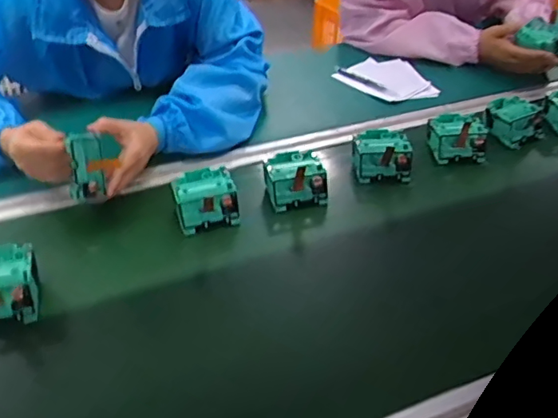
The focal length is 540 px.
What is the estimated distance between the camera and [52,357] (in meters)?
0.540

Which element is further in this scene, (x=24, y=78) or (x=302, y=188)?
(x=24, y=78)

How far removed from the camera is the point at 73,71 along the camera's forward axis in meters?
0.822

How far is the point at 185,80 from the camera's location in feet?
2.583

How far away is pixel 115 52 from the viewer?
2.653ft

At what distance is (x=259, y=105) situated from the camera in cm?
82.9

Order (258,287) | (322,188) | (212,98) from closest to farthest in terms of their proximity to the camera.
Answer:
(258,287)
(322,188)
(212,98)

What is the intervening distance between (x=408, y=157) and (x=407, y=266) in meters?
0.158

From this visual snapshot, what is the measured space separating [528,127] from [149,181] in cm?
55.2

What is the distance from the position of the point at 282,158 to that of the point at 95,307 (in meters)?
0.301

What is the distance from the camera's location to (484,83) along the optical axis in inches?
35.46

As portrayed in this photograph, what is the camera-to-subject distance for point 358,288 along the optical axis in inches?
24.62

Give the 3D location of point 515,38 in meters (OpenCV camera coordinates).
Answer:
(0.394, -0.284, 0.900)

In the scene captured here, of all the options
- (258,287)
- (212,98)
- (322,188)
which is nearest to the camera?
(258,287)

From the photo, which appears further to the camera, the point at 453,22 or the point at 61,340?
the point at 453,22

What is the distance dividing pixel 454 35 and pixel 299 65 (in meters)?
0.289

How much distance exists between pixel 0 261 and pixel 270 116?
45.9cm

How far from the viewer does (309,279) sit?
0.624m

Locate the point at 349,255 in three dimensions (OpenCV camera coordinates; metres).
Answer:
(0.084, 0.055, 0.643)

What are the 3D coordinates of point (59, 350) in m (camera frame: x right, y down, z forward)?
(-0.221, 0.143, 0.544)

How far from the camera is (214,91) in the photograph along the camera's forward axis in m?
0.773

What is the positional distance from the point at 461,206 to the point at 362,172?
13.4cm
